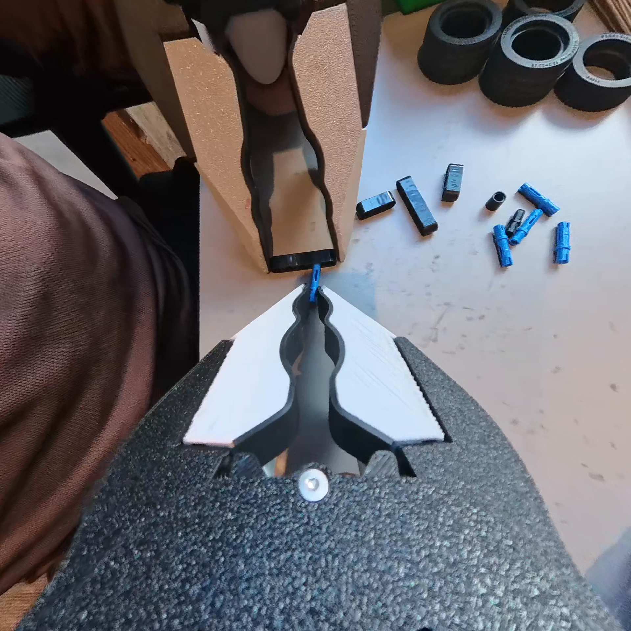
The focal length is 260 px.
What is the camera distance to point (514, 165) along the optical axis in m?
0.16

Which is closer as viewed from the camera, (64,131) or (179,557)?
(179,557)

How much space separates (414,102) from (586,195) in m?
0.12

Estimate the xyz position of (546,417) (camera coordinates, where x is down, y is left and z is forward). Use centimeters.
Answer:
(5.0, -11.2, 12.9)

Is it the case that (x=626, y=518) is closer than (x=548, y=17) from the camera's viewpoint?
Yes

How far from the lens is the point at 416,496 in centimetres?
5.0

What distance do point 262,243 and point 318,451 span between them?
0.372 ft

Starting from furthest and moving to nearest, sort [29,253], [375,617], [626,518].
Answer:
[29,253] > [626,518] > [375,617]

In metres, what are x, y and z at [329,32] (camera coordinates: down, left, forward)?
(-0.111, -0.005, 0.104)

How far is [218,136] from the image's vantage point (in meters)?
0.12

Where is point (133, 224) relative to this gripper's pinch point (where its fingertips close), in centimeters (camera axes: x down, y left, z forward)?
(-6.6, 16.1, 8.2)

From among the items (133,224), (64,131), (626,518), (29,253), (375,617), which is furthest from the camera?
(64,131)

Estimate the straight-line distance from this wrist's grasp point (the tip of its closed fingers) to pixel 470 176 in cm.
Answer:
12.0

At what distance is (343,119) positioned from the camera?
11.7 cm

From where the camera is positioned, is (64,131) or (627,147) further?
(64,131)

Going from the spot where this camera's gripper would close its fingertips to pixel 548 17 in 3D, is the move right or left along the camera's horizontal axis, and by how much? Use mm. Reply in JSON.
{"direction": "right", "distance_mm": 136}

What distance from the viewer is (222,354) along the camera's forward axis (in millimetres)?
89

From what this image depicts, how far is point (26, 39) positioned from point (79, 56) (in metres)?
0.03

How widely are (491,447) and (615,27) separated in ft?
0.94

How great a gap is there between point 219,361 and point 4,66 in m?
0.37

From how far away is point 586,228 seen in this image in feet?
0.48

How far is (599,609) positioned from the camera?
0.135ft

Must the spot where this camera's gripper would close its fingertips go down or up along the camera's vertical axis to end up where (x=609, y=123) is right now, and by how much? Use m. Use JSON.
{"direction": "up", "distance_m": 0.102}

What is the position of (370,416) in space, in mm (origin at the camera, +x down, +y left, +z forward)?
(26, -14, 69)

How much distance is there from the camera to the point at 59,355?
14.9cm

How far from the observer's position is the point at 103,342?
0.562ft

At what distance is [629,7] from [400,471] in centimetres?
30.1
